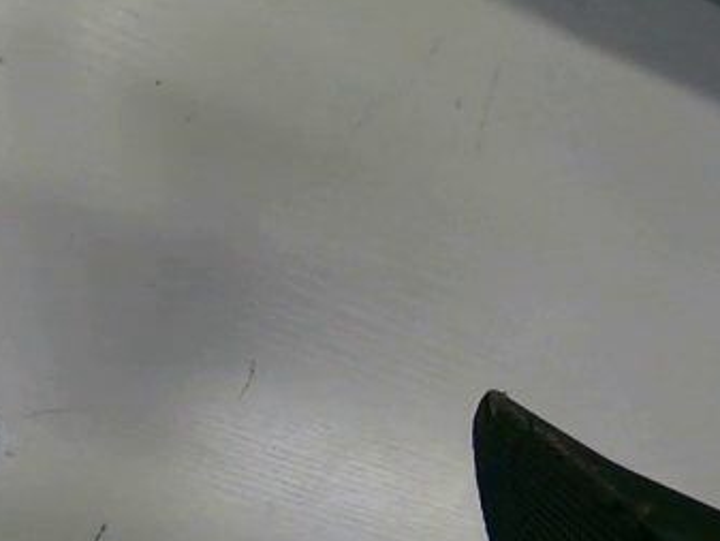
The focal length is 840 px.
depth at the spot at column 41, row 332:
28.5 centimetres
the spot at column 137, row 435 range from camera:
30.9 centimetres
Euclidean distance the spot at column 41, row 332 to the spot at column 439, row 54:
17.3 centimetres
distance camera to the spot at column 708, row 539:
8.5 centimetres
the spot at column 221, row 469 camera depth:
32.6 centimetres
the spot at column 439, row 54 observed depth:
31.0 centimetres
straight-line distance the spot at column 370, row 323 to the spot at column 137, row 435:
10.0 centimetres
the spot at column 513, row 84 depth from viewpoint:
32.4 centimetres
